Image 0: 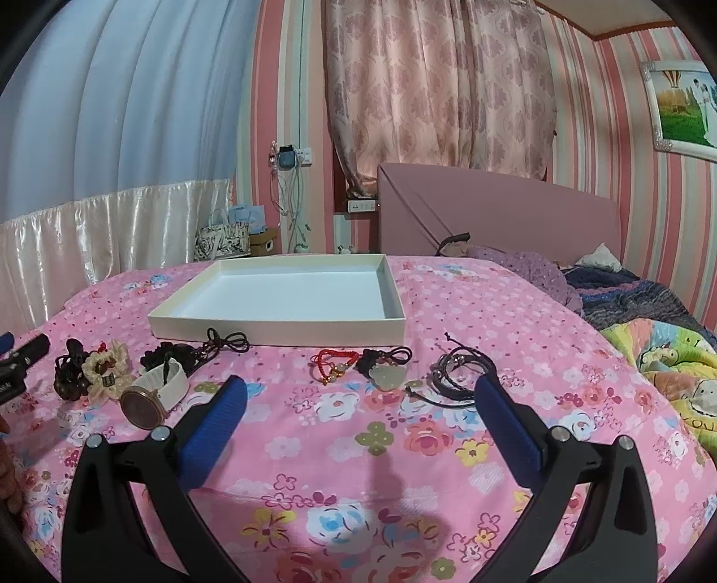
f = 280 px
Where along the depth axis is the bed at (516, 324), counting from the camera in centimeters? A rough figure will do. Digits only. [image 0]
32

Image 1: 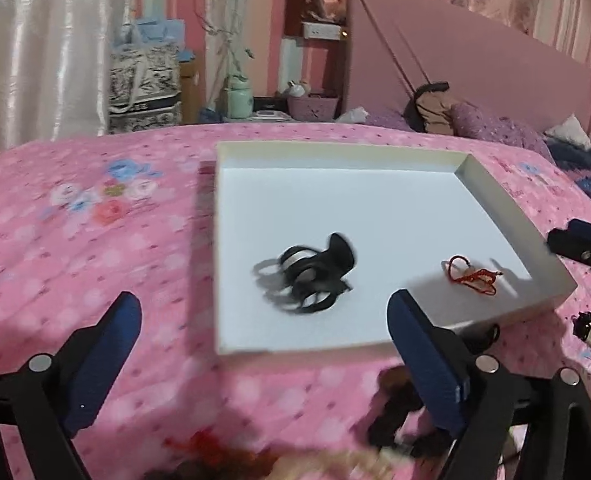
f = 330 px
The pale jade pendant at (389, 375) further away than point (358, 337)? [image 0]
No

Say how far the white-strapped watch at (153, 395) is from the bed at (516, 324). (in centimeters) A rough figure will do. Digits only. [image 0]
40

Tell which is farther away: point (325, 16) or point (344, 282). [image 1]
point (325, 16)

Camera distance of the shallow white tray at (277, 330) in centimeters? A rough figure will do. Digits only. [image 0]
28

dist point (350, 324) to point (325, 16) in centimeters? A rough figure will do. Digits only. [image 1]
123

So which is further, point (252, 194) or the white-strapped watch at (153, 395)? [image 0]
point (252, 194)

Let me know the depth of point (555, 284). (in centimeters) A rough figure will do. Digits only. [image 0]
91

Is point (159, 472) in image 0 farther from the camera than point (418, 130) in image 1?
No

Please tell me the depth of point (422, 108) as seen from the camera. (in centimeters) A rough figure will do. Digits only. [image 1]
117

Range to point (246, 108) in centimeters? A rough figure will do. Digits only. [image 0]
114

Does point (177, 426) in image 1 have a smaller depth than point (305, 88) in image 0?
Yes

